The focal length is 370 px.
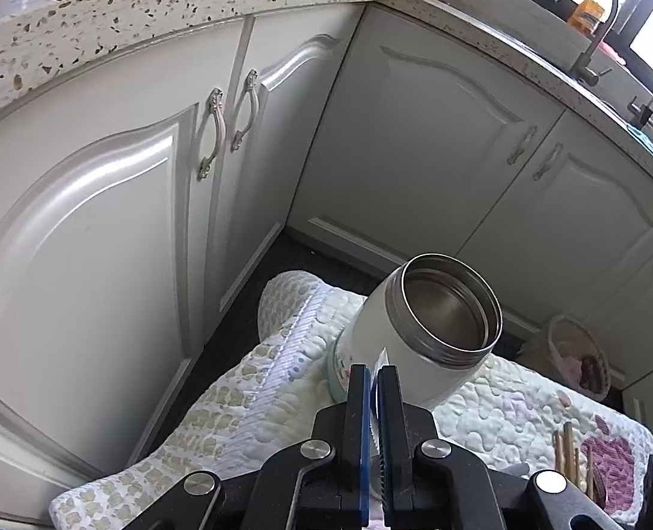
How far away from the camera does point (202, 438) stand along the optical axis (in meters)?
0.264

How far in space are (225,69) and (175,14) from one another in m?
0.142

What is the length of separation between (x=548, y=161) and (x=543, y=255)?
0.270 m

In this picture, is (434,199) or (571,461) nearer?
(571,461)

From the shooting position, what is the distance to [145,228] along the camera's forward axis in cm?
32.8

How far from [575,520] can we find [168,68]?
0.321 meters

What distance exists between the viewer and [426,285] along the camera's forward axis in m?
0.258

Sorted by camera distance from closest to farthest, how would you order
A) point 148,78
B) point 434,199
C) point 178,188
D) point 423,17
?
point 148,78 → point 178,188 → point 423,17 → point 434,199

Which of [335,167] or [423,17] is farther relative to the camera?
[335,167]

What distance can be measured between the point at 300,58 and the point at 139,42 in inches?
13.92

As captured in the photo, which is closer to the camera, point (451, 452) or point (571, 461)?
point (451, 452)

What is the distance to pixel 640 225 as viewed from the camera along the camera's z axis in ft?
2.178

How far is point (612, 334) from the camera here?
2.956ft

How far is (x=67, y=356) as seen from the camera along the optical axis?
258 millimetres

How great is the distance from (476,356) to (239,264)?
0.624m

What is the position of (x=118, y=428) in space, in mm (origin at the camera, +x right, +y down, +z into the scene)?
(-292, 213, 413)

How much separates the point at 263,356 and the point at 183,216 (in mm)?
192

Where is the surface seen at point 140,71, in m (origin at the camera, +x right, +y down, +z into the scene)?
(-0.130, -0.132, 0.205)

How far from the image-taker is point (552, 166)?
2.246 ft

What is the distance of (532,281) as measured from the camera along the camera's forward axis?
90.3cm

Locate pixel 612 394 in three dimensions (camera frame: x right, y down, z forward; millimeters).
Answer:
(1059, 475, 1018)

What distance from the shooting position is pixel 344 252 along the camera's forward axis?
41.84 inches

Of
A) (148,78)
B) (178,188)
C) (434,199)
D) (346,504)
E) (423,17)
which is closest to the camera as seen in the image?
(346,504)
